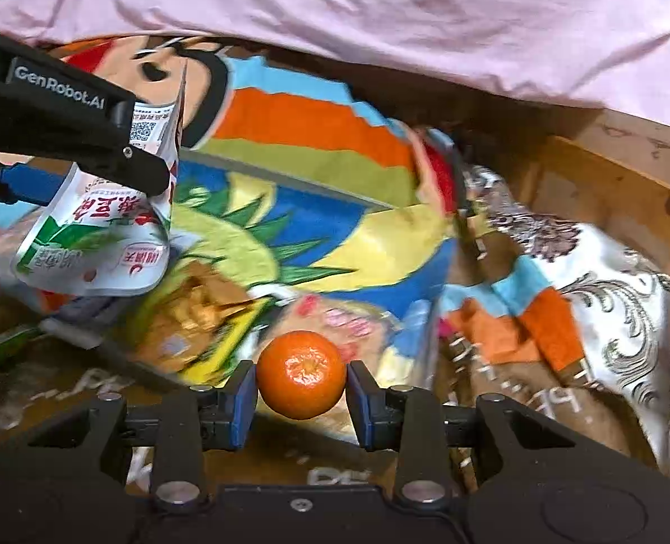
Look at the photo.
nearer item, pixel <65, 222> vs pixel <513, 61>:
Pixel <65, 222>
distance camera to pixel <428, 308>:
0.30 m
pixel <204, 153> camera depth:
0.43 m
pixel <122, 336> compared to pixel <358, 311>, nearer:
Pixel <122, 336>
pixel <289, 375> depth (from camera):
0.13 m
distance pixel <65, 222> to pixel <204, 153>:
0.28 m
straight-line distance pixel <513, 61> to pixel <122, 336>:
0.59 m
